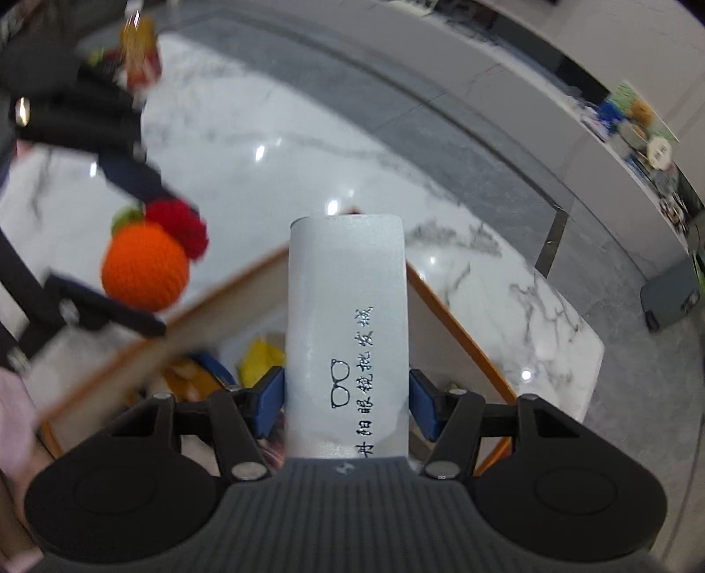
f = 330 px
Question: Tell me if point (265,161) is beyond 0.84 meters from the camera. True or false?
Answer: false

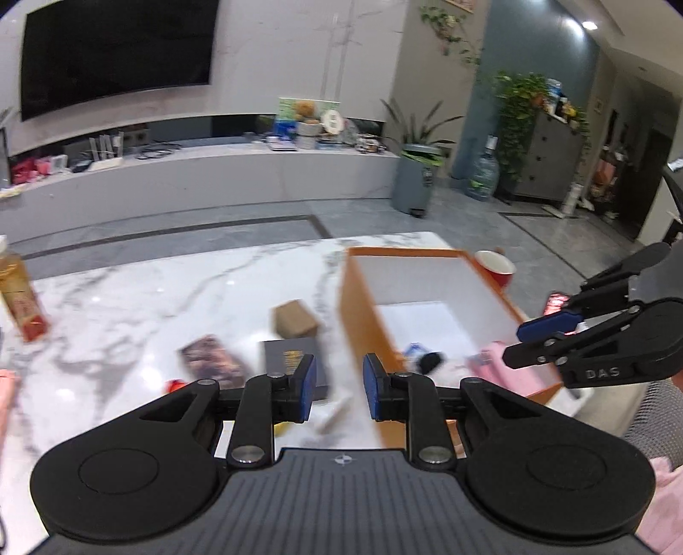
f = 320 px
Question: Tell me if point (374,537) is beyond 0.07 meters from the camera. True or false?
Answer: false

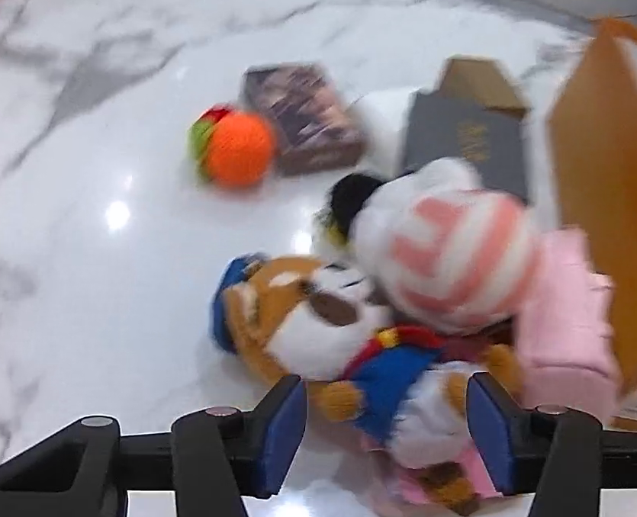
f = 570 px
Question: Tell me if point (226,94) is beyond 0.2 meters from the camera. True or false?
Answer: true

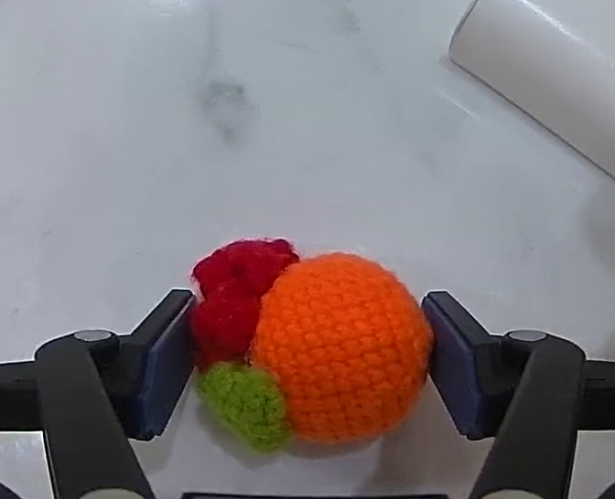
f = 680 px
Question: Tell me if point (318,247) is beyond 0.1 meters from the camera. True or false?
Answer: true

